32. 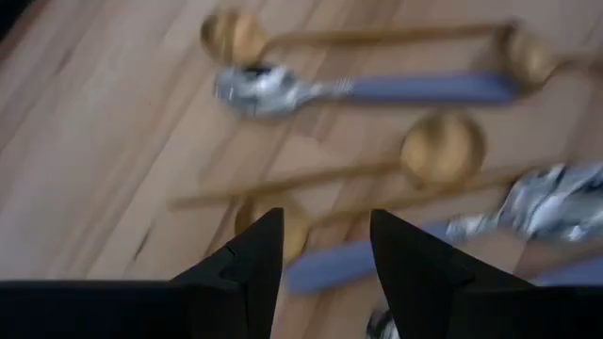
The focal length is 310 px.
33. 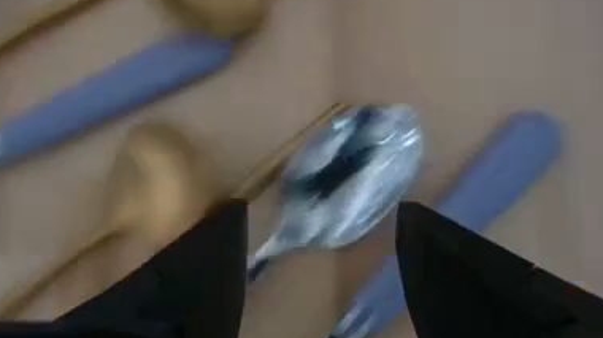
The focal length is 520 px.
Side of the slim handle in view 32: right.
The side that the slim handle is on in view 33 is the left.
